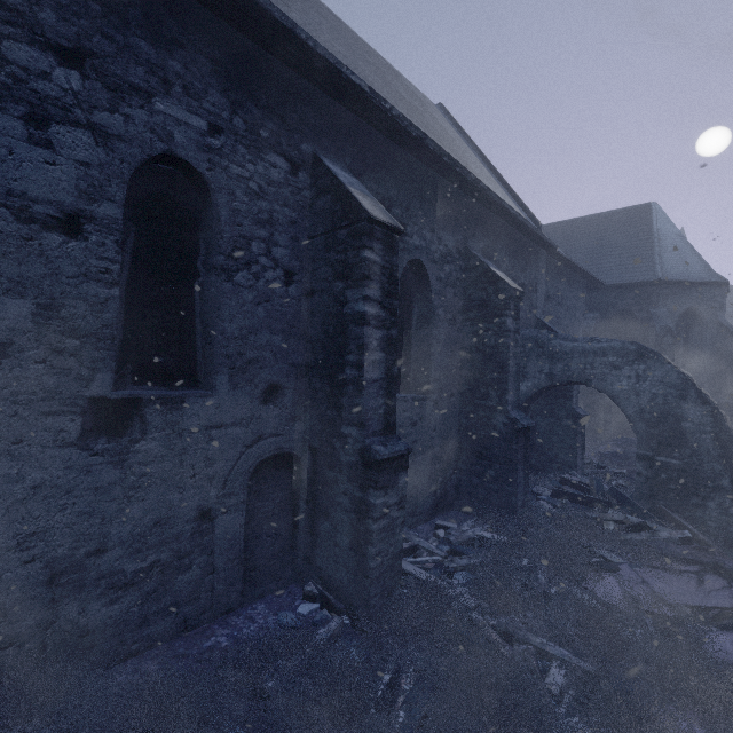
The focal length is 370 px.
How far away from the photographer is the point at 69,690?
3078mm

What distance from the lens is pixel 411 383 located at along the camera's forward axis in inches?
305

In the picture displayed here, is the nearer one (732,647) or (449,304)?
(732,647)

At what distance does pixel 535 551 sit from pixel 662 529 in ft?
10.5

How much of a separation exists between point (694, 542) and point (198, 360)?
30.5 feet

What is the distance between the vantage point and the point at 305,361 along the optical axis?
17.5 ft

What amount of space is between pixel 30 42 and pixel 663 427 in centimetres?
1109

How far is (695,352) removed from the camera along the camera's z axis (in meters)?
16.4

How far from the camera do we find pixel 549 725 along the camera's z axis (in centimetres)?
311

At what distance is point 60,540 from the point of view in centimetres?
344

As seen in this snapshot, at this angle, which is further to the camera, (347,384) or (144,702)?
(347,384)

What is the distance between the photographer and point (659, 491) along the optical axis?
7809 mm

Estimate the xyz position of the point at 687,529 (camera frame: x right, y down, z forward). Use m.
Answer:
(6.28, 3.19, 7.16)

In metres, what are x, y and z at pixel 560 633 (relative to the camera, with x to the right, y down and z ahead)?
(2.25, 3.10, 4.25)

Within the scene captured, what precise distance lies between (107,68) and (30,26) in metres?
0.55

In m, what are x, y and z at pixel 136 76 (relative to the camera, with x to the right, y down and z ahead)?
(-2.34, -2.96, 3.73)

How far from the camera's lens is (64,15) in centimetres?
332

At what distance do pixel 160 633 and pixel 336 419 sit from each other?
3054 mm

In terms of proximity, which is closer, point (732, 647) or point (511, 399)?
point (732, 647)

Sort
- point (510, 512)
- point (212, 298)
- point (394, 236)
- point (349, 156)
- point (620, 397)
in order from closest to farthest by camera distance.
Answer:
point (212, 298) → point (394, 236) → point (349, 156) → point (510, 512) → point (620, 397)

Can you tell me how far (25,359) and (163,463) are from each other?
1585 mm

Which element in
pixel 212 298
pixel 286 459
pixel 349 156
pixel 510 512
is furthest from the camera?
pixel 510 512

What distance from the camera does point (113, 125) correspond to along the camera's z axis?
11.8 ft
